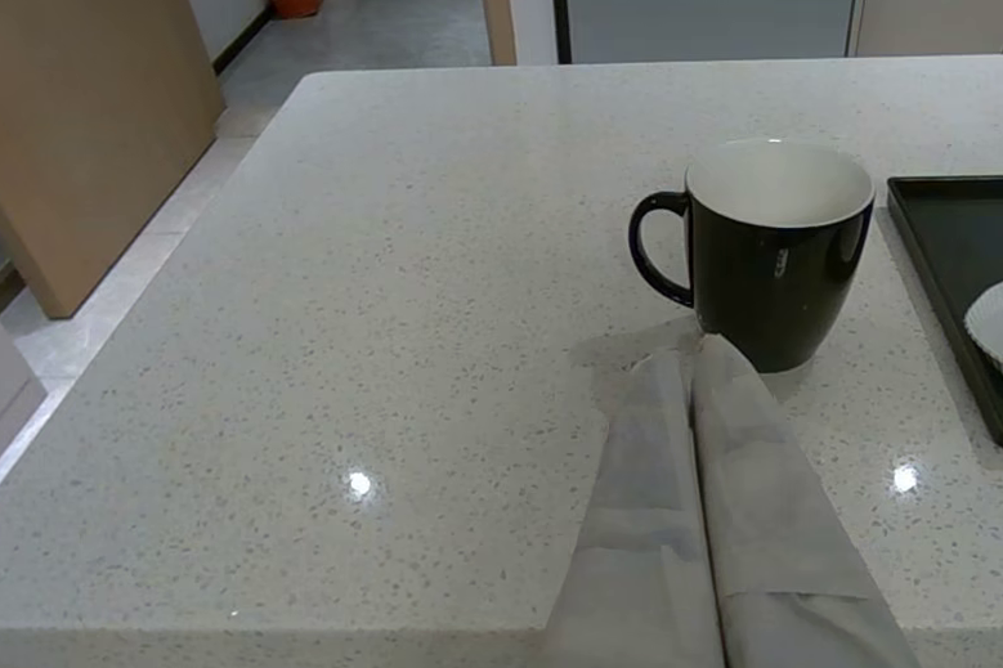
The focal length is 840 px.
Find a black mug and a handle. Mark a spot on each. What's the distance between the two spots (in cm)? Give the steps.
Black mug: pixel (771, 204), depth ≈ 45.1 cm
Handle: pixel (668, 201), depth ≈ 42.5 cm
Offset across the image ≈ 5.7 cm
Depth offset = 45.1 - 42.5 = 2.6 cm
Total distance = √(offset across the image² + depth offset²) = √(5.7² + 2.6²) = 6.3 cm
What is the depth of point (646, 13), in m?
1.937
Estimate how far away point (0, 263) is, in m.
1.996
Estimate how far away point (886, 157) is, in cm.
63.7
